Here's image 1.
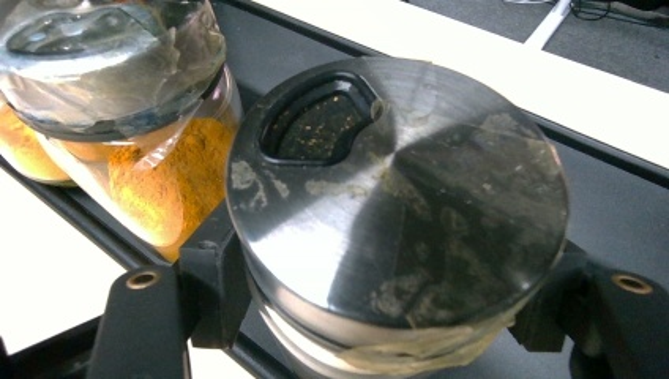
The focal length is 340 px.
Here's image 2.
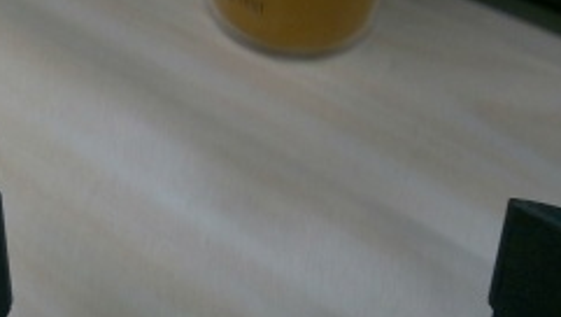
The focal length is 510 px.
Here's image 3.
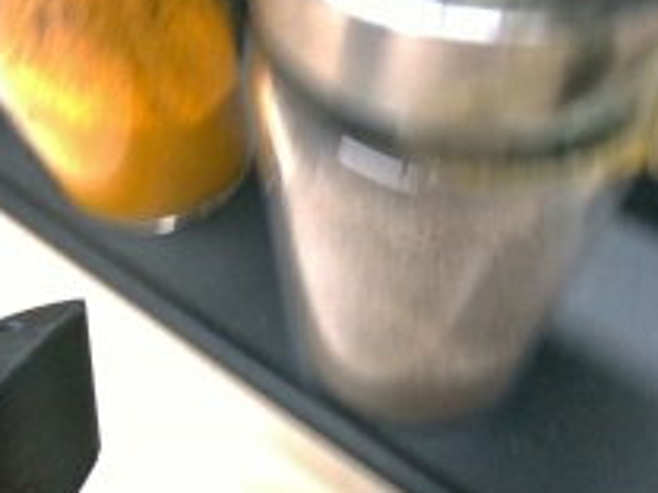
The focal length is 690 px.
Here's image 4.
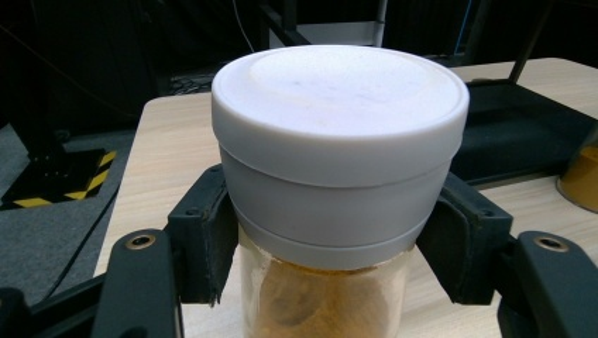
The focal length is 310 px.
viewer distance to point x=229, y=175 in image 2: 13.9 centimetres.
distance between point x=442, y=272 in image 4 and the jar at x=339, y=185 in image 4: 4.8 centimetres.
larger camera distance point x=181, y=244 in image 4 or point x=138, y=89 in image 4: Point x=138, y=89 in image 4.
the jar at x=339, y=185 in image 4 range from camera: 5.4 centimetres.
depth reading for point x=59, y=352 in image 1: 6.1 centimetres.
